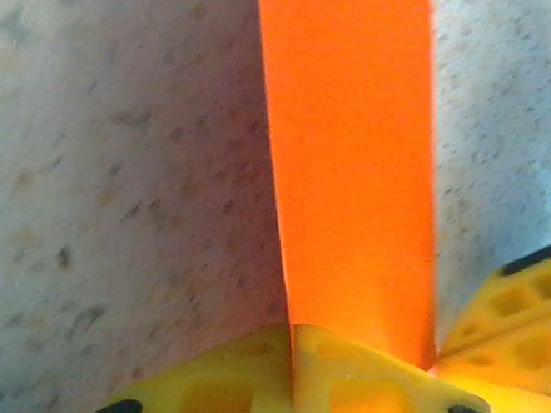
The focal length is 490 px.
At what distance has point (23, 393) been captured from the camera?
3.27 inches

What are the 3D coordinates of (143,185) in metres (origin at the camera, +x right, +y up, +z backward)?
(-0.024, 0.004, -0.090)

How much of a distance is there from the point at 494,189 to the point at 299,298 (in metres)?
0.096

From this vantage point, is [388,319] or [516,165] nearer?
[388,319]

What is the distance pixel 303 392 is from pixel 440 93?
106 mm

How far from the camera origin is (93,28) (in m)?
0.080

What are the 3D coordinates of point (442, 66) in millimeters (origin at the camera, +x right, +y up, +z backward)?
(50, 42, -142)

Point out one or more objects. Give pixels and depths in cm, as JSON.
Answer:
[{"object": "sheet", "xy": [350, 124], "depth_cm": 11.8}]

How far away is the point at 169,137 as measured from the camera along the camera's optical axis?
92 mm

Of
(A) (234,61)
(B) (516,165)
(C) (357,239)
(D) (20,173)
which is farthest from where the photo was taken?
(B) (516,165)

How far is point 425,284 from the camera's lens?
0.467 feet

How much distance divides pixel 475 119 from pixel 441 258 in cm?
4.7

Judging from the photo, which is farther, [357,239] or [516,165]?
[516,165]

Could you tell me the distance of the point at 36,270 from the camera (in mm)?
81

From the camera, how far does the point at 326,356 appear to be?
79 millimetres

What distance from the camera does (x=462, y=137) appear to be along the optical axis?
153 millimetres

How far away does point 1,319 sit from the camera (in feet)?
0.260

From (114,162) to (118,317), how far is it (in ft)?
0.094
